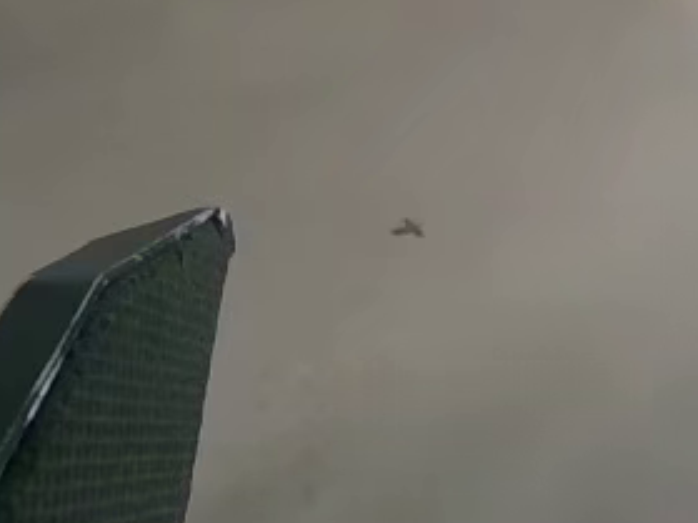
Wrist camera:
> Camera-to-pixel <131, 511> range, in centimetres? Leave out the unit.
7.9
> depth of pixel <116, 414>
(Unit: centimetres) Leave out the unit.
7.7
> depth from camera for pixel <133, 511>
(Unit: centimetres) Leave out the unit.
7.9
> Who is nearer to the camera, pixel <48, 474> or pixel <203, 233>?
pixel <48, 474>
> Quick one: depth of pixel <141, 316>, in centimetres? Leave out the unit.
8.2
